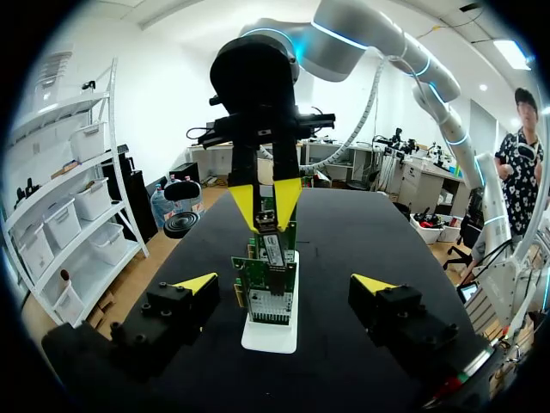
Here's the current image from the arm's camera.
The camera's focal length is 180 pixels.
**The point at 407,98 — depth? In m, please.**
Seen from the camera, the point at 407,98 lies at a depth of 2.07m.

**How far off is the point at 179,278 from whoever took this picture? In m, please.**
From the lens, the point at 179,278 is about 0.31m away.

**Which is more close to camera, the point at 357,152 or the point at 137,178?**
Looking at the point at 357,152 and the point at 137,178, what sits nearer the lens is the point at 137,178.

